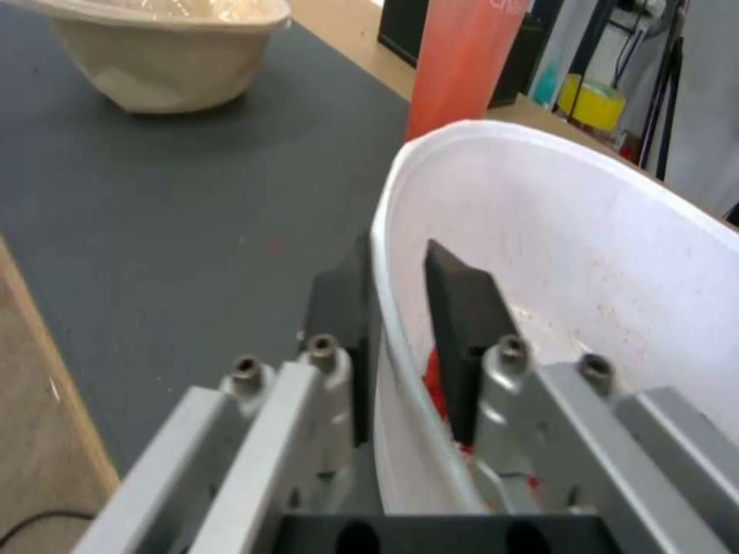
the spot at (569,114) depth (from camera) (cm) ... 75.6
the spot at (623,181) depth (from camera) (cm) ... 20.2
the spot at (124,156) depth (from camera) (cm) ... 27.4
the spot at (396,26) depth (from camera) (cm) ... 57.8
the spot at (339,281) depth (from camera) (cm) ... 10.7
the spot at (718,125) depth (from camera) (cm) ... 192.4
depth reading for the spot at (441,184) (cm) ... 19.3
